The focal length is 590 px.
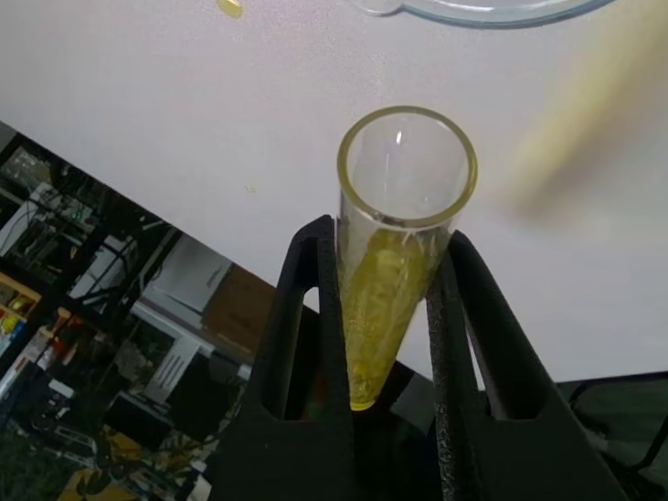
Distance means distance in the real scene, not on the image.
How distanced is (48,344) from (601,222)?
2.20m

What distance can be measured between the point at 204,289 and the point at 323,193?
96.83 inches

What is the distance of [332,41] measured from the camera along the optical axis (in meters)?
0.21

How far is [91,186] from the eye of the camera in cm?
280.8

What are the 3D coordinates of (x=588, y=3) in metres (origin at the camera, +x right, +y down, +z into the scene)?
(0.046, -0.044, 0.106)

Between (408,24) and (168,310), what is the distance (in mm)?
2606

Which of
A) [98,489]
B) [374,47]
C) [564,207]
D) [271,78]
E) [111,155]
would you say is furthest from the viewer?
[98,489]

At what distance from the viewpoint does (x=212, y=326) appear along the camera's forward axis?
7.966 ft

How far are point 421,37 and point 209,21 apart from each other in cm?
9.4

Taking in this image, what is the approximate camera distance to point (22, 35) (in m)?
0.33

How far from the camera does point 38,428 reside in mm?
2301

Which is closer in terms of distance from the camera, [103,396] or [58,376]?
[58,376]

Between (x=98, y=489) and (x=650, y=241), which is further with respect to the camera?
(x=98, y=489)

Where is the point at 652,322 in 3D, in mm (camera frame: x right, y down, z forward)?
(142, 32, 261)

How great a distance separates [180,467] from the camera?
8.771 feet

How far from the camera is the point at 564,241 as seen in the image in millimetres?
243

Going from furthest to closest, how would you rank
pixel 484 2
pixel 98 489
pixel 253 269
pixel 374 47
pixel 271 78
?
pixel 98 489
pixel 253 269
pixel 271 78
pixel 374 47
pixel 484 2

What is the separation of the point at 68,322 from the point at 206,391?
95.3cm

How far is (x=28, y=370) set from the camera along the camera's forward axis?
2.15m

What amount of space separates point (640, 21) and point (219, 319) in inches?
93.85

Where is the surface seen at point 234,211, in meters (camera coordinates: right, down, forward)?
(-0.066, -0.026, 0.394)

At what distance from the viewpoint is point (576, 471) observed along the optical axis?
74mm

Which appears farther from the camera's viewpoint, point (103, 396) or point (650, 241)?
point (103, 396)
